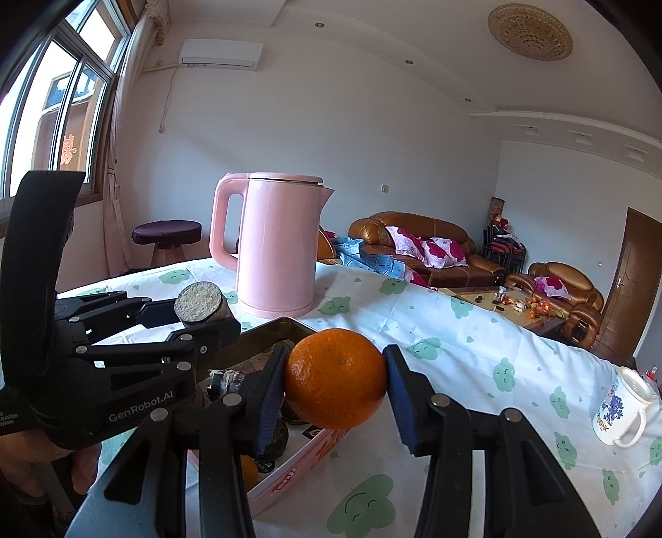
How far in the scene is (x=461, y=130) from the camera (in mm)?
2999

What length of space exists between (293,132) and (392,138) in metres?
1.22

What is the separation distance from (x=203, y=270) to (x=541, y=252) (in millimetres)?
4472

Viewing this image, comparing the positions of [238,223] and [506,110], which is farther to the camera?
[506,110]

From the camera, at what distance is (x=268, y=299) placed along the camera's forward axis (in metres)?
0.39

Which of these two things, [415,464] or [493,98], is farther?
[493,98]

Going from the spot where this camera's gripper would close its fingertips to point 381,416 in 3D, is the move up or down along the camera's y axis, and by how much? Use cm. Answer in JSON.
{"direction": "down", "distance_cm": 10.3}

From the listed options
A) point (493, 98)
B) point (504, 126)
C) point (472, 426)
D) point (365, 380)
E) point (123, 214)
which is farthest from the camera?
point (504, 126)

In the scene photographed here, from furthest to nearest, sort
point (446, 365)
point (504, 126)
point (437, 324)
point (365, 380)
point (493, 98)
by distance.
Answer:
point (504, 126), point (493, 98), point (437, 324), point (446, 365), point (365, 380)

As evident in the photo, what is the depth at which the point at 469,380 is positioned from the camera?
11.98 inches

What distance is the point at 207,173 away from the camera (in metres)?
1.98

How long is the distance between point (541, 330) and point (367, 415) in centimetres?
188.3

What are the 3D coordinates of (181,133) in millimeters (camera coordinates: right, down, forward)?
(-1397, -1395, 1712)

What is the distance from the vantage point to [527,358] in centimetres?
31.6

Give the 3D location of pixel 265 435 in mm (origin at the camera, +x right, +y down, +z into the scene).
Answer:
(-22, 49, 70)

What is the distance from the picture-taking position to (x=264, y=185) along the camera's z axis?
34.1 centimetres

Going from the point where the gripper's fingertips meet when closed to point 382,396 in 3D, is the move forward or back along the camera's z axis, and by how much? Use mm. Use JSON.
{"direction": "back", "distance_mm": 30}

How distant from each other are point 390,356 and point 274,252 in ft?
1.00

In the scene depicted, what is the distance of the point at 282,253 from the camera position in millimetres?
376

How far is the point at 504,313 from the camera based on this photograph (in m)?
1.42

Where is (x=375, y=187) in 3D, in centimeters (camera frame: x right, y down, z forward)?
(47.8, -113.7, 278.1)

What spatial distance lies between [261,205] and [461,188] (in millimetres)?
3914

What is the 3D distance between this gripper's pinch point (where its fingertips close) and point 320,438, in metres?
0.09

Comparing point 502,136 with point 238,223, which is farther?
point 502,136

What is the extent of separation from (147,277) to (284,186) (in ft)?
1.02

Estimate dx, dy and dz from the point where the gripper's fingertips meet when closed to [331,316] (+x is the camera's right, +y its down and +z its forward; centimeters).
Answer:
(-0.5, 1.8, 30.2)

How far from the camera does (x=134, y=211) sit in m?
1.76
